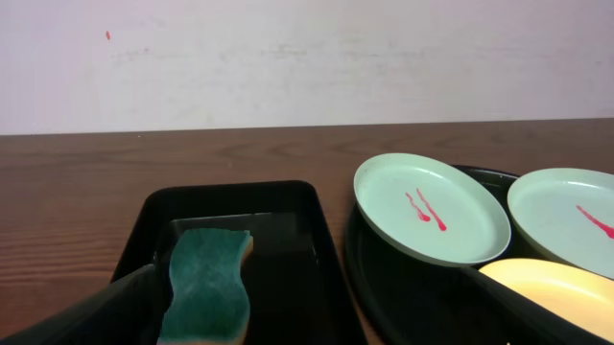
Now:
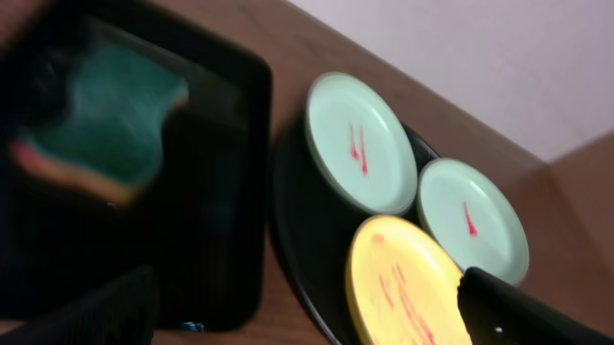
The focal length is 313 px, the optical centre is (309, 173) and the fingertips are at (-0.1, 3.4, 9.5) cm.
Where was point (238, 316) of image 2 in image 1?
out of view
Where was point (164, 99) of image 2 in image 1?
[238, 253]
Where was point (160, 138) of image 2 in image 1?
[244, 287]
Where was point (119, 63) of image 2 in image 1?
[195, 242]
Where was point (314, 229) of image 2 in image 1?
[421, 310]
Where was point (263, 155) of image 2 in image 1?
[334, 259]
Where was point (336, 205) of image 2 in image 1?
[430, 274]
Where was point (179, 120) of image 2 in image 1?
[252, 263]
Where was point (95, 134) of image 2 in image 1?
[194, 306]
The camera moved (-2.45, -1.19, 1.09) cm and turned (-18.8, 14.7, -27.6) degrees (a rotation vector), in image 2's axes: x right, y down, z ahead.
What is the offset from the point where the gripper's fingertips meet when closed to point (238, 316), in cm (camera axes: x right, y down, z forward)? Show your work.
Same point in image 1: out of view, so can't triangulate
Depth ≈ 21.4 cm
Right of the camera = (x - centre x) * depth / focal length = (238 - 309) * 21.4 / 313 = -4.9 cm
Down from the camera = (y - centre y) * depth / focal length = (316 - 173) * 21.4 / 313 = 9.8 cm
Offset = (right, down, depth) - fingertips = (-4.9, 9.8, 21.4) - (-0.1, 3.4, 9.5) = (-4.8, 6.4, 11.9) cm
Would closing now pinch that exact spot? no
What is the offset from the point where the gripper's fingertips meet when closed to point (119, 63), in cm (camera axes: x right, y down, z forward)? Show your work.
Same point in image 1: (195, 242)
Lens distortion: small, but there's too little parallax to triangulate reliably
Depth ≈ 26.7 cm
Right of the camera ≈ -16.4 cm
Down from the camera ≈ -9.5 cm
Offset = (right, down, depth) - fingertips = (-16.4, -9.5, 26.7) - (-0.1, 3.4, 9.5) = (-16.3, -12.9, 17.2) cm
Would closing now pinch that exact spot? no
